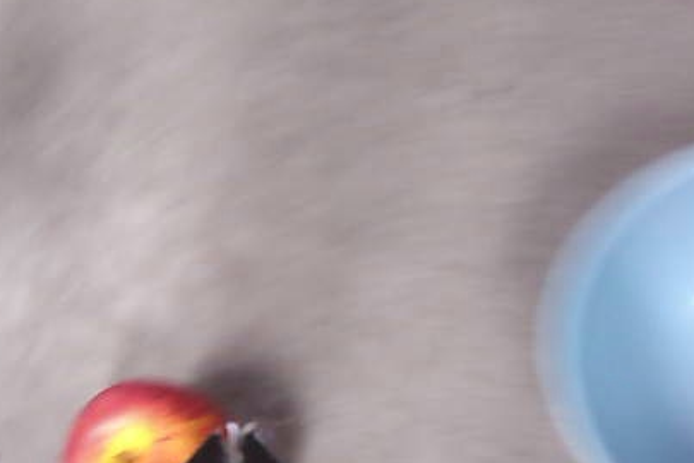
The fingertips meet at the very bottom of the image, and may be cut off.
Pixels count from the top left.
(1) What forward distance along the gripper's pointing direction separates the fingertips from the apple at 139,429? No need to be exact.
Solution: Roughly 15 cm ahead of the tips.
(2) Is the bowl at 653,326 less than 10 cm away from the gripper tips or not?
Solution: Nope.
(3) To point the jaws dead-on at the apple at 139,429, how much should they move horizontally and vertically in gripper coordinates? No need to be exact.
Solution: It's 4 cm to the left and 8 cm down.
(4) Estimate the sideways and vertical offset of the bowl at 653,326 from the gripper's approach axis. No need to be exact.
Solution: To line the gripper up with the bowl at 653,326 in its own frame, it should move 14 cm to the right and 3 cm down.
